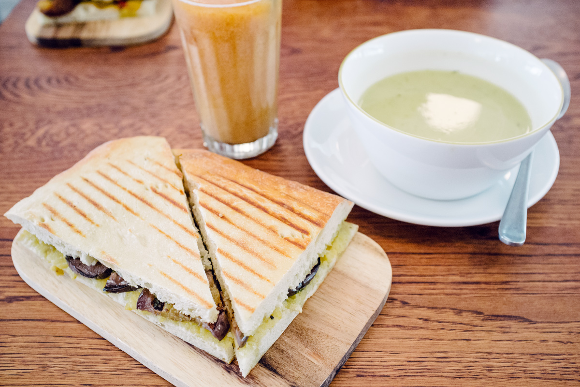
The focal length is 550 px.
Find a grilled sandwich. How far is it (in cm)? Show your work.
Pixel: (181, 258)
Endpoints: (19, 203), (326, 273)
Apparent span = √((326 - 19)² + (273 - 203)²) = 315 px
True span ≈ 17.4 cm
Depth = focal length · true span / apparent span = 550 · 17.4 / 315 = 30.4 cm
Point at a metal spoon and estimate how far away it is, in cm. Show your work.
Pixel: (522, 179)
Endpoints: (507, 244), (560, 66)
Apparent span = √((560 - 507)² + (244 - 66)²) = 186 px
True span ≈ 10.5 cm
Depth = focal length · true span / apparent span = 550 · 10.5 / 186 = 31.0 cm
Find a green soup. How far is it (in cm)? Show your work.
Pixel: (446, 107)
Endpoints: (362, 95), (530, 120)
Apparent span = √((530 - 362)² + (120 - 95)²) = 170 px
True span ≈ 10.6 cm
Depth = focal length · true span / apparent span = 550 · 10.6 / 170 = 34.3 cm
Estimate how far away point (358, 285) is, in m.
0.299
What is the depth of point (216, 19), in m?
0.317
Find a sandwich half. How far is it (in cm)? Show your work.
Pixel: (130, 239)
Endpoints: (65, 171), (232, 357)
Apparent span = √((232 - 65)² + (357 - 171)²) = 250 px
True span ≈ 13.9 cm
Depth = focal length · true span / apparent span = 550 · 13.9 / 250 = 30.6 cm
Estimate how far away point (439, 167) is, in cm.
29.7
